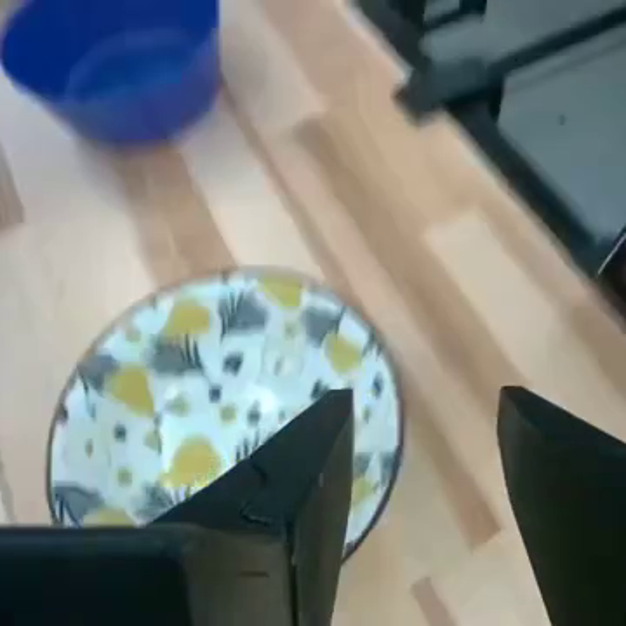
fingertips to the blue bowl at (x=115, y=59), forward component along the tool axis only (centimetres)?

27.9 cm along the approach axis.

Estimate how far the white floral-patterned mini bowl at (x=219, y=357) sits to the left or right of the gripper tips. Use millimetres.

For the white floral-patterned mini bowl at (x=219, y=357): 77 mm left.

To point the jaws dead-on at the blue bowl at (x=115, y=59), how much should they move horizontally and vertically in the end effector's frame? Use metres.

To line the gripper up with the blue bowl at (x=115, y=59) in its own frame, it should move 0.173 m left and 0.088 m up.

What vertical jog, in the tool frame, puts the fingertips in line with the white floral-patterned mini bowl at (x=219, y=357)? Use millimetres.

For the arm to point straight at the white floral-patterned mini bowl at (x=219, y=357), its up/down shift in gripper coordinates is 40 mm down.

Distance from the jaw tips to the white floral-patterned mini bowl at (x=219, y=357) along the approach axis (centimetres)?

Around 12.0 cm to go.

